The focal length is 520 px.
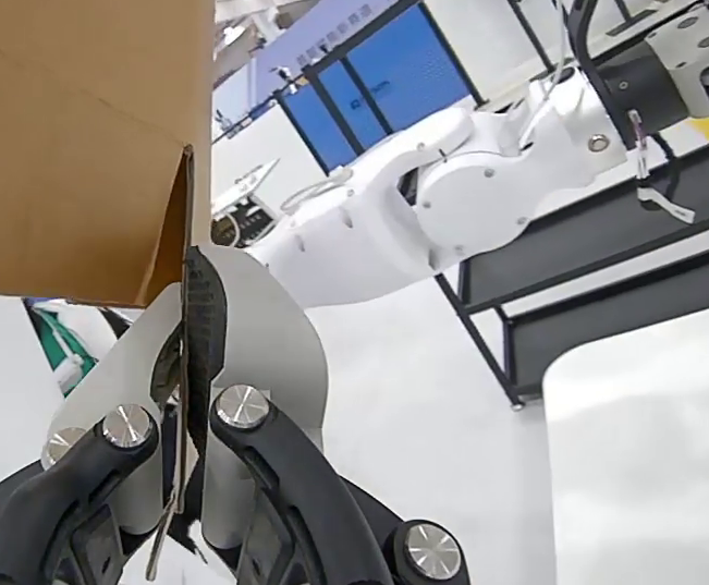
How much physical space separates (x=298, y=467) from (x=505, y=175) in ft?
1.103

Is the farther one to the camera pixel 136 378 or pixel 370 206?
pixel 370 206

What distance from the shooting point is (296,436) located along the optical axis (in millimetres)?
83

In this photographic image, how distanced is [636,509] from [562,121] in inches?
11.32

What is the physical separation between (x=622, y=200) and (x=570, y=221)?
4.16 inches

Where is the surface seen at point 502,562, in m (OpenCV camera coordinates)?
(0.318, 0.607, 1.293)

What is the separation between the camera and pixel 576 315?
1534mm

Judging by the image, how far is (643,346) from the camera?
0.573 meters

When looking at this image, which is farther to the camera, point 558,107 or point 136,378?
point 558,107

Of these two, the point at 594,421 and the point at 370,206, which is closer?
the point at 370,206

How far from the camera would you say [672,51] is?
1.156 ft

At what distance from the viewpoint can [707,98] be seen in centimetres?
35.0

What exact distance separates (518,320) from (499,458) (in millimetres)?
387

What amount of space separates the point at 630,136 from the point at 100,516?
384mm

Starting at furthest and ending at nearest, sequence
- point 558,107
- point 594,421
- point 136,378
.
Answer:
point 594,421 → point 558,107 → point 136,378

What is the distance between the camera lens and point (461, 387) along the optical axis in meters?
1.823

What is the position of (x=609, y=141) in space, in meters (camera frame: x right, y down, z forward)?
(0.157, -0.095, 0.374)

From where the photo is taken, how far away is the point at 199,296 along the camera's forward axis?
109 mm

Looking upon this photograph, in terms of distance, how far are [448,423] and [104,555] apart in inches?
67.35

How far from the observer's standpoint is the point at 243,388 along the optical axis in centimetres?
8.7

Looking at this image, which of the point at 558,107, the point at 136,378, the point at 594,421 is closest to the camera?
the point at 136,378

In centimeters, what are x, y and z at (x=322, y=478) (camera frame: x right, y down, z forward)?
(-0.5, 2.7, 7.8)

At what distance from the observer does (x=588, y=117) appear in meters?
0.367
